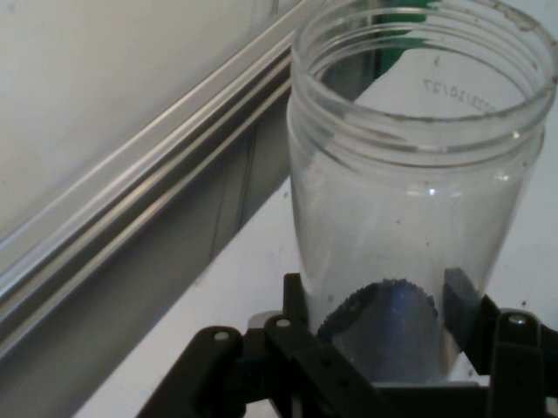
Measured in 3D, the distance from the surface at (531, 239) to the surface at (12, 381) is 0.471 metres.
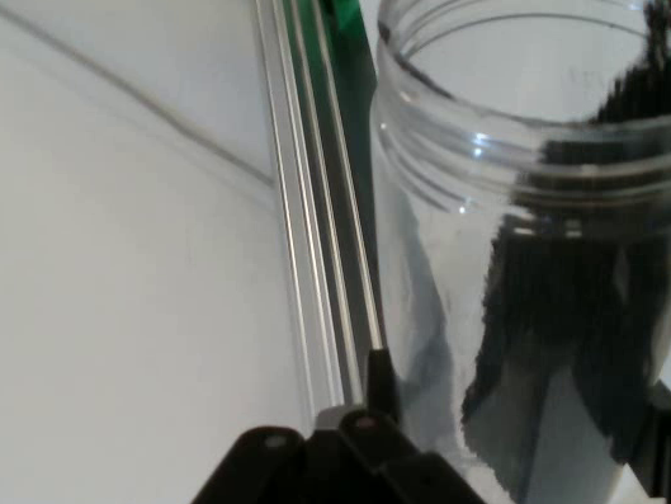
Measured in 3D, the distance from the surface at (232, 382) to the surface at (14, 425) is 0.171 metres.
